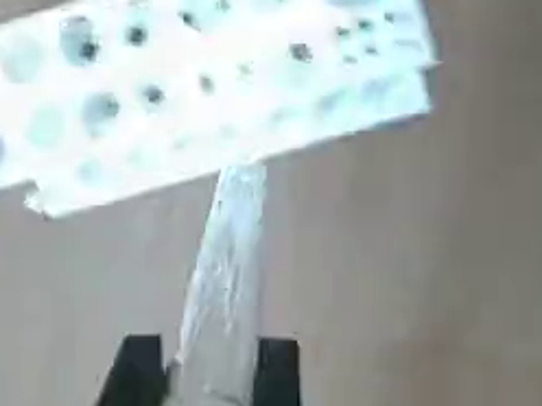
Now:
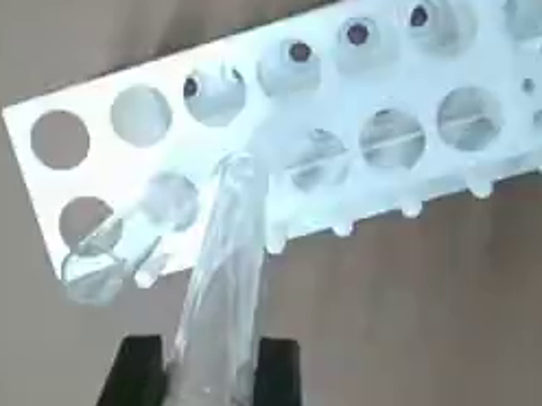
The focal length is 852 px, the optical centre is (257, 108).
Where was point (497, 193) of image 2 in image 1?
[355, 144]
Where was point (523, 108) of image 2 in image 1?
[333, 55]
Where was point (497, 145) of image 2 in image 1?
[312, 85]
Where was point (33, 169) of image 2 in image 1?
out of view
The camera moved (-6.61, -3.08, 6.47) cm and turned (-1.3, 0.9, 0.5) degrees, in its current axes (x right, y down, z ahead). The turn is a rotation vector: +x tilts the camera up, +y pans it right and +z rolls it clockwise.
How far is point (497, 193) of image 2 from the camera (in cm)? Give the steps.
In image 1: (355, 144)
Lens distortion: small
Without the rotation = (355, 144) rotated by (1.3, -0.9, -0.5) degrees = (342, 124)
Shift in x = 342 - 497 = -155 px
Pixels from centre = 342 - 257 = 85 px
Depth = (focal length × move right - pixels from centre × move ahead) / shift = (852 × (-6.61) - 85 × 6.47) / (-155) = (-5631.72 - 549.95) / (-155) = -6181.67 / (-155) = 39.9 cm
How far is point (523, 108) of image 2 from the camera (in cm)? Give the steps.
In image 1: (333, 55)
Lens distortion: small
Without the rotation = (333, 55) rotated by (1.3, -0.9, -0.5) degrees = (319, 35)
Shift in x = 319 - 523 = -204 px
Pixels from centre = 319 - 257 = 62 px
Depth = (focal length × move right - pixels from centre × move ahead) / shift = (852 × (-6.61) - 62 × 6.47) / (-204) = (-5631.72 - 401.14) / (-204) = -6032.86 / (-204) = 29.6 cm
